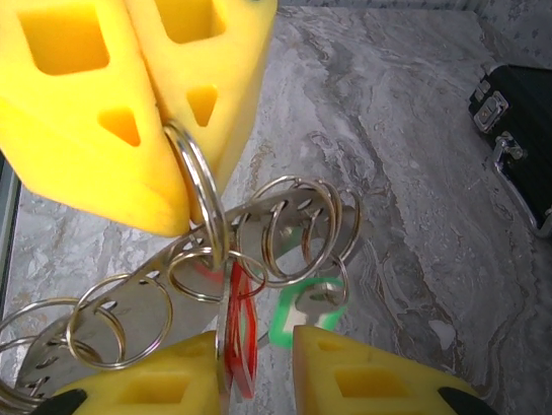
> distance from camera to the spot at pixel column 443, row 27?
About 65.2cm
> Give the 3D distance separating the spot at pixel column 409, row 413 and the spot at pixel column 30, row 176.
About 6.9cm
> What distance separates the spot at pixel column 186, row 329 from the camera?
About 10.7cm
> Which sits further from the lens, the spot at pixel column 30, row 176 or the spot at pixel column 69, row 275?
The spot at pixel column 69, row 275
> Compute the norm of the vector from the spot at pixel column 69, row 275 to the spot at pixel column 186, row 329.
About 20.2cm
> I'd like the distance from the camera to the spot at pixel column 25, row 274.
About 26.4cm
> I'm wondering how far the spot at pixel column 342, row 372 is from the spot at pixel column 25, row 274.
About 26.7cm
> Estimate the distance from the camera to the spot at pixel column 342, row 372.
About 7.2cm
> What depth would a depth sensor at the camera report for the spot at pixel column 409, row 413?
About 6.0cm
